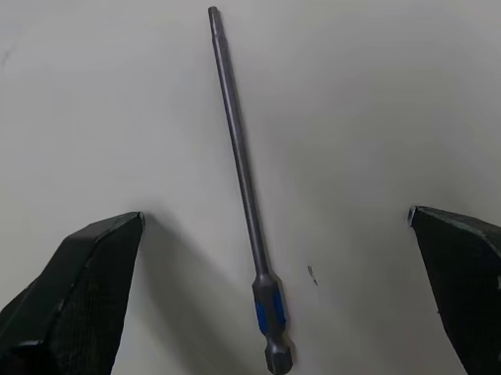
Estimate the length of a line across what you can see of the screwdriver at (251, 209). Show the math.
True span ≈ 9.6 cm
Endpoints: (213, 7), (282, 374)
Apparent span = √((282 − 213)² + (374 − 7)²) = 373 px
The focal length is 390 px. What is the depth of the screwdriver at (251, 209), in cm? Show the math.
Distance = focal length × true span ÷ apparent span = 390 × 9.6 ÷ 373 = 10.0 cm
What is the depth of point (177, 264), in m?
0.104
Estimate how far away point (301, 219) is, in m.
0.101
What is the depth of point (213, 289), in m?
0.104
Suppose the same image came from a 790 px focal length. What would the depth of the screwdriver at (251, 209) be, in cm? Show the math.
Distance = focal length × true span ÷ apparent span = 790 × 9.6 ÷ 373 = 20.3 cm
